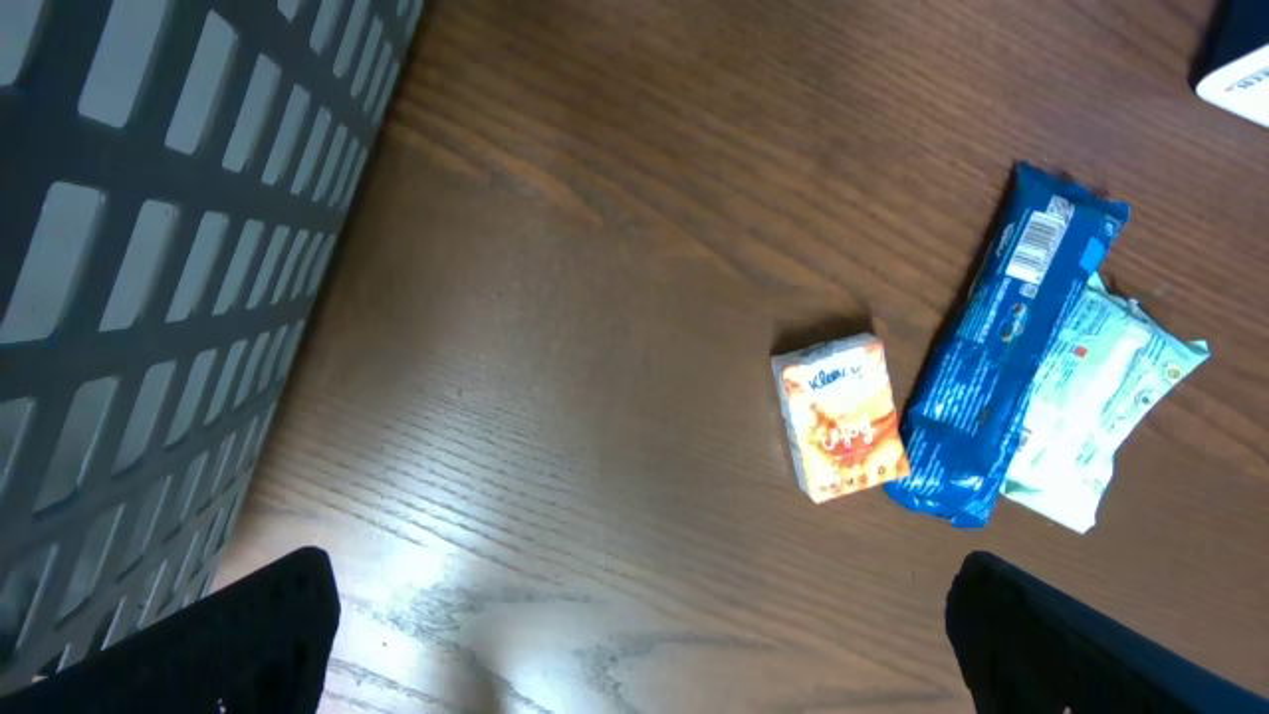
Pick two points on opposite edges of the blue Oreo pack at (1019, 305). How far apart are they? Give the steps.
Real span ~ 18.6 cm
Edge pixels: (924, 512), (1075, 185)
Span in the image = sqrt((1075 - 924)**2 + (512 - 185)**2) = 360 px
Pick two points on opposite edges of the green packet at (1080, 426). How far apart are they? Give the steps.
Real span ~ 11.4 cm
Edge pixels: (1031, 507), (1148, 318)
Span in the image = sqrt((1148 - 1031)**2 + (507 - 318)**2) = 222 px
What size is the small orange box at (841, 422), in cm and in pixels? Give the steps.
Real span ~ 7.3 cm
Edge pixels: (825, 344), (856, 488)
Span in the image = sqrt((856 - 825)**2 + (488 - 344)**2) = 147 px
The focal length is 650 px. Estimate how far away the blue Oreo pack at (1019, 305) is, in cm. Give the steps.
Distance from the camera = focal length * real span / span in the image = 650 * 18.6 / 360 = 33.6 cm
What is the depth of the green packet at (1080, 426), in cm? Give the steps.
Distance from the camera = focal length * real span / span in the image = 650 * 11.4 / 222 = 33.4 cm
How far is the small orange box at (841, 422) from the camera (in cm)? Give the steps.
Distance from the camera = focal length * real span / span in the image = 650 * 7.3 / 147 = 32.3 cm
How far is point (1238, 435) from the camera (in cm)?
38.2
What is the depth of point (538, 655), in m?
0.337
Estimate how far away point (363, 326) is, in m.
0.308
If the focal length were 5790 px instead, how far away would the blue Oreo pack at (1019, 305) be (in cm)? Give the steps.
Distance from the camera = focal length * real span / span in the image = 5790 * 18.6 / 360 = 299.2 cm
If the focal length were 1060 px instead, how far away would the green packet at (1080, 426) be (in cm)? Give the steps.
Distance from the camera = focal length * real span / span in the image = 1060 * 11.4 / 222 = 54.4 cm
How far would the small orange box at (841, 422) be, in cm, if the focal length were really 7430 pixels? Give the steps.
Distance from the camera = focal length * real span / span in the image = 7430 * 7.3 / 147 = 369.0 cm
